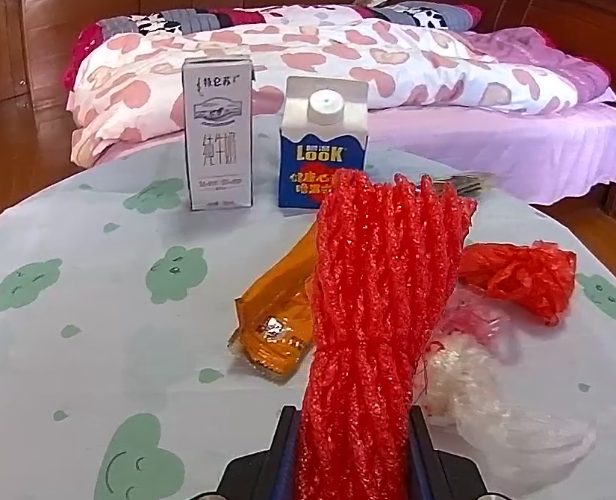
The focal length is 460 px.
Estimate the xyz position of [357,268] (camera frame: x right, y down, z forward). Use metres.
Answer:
(0.013, 0.005, 0.120)

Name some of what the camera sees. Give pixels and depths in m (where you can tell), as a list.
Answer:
- bed [350,71]
- table [51,384]: 0.230 m

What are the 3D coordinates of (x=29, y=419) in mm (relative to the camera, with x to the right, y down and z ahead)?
(-157, 87, 208)

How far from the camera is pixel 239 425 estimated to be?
222 millimetres

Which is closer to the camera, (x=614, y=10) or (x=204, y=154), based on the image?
(x=204, y=154)

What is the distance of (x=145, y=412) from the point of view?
224 millimetres

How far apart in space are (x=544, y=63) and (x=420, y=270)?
1860mm

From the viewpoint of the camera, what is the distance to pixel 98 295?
29.6cm

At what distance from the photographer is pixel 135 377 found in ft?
0.79

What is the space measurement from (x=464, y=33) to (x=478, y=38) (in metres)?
0.12

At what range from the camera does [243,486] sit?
0.08 meters

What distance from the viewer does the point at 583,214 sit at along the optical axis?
1721 mm

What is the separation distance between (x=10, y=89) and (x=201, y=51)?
9.246 ft

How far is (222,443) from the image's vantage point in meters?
0.21

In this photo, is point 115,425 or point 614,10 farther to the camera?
point 614,10

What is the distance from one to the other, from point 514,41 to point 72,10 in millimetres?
2732

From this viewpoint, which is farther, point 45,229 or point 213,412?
point 45,229

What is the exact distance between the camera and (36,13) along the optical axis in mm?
2442
